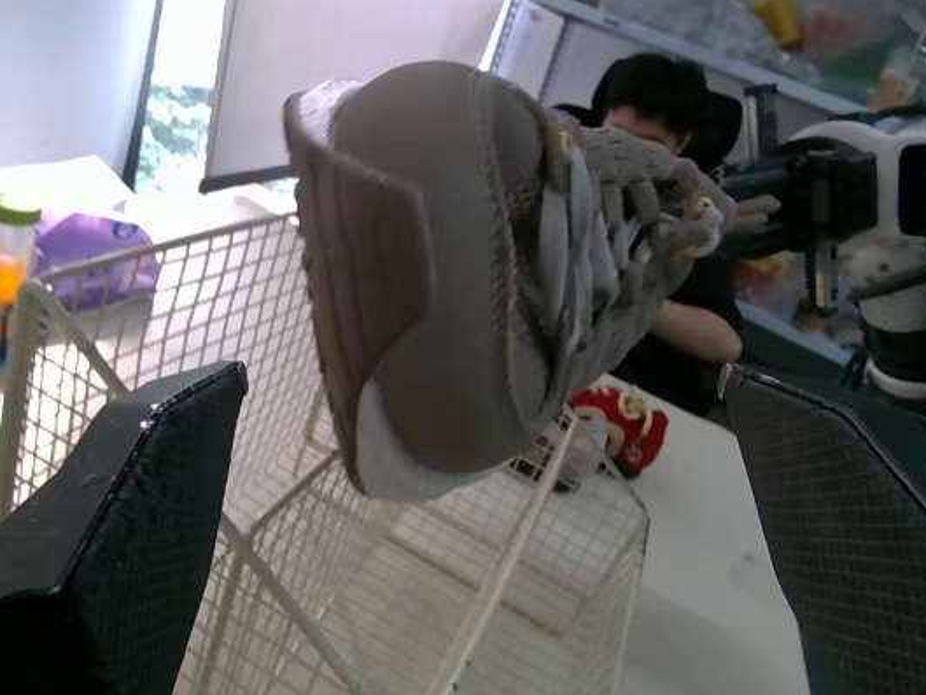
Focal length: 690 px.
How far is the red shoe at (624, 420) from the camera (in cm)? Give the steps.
Real size ≈ 5.3 cm
Endpoints: (606, 436), (648, 402)
Apparent size = √((648 − 606)² + (436 − 402)²) = 54 px
Depth = focal length × real size / apparent size = 690 × 5.3 / 54 = 67.7 cm
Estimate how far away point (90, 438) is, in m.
0.072
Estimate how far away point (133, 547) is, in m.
0.067
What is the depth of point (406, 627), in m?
0.422
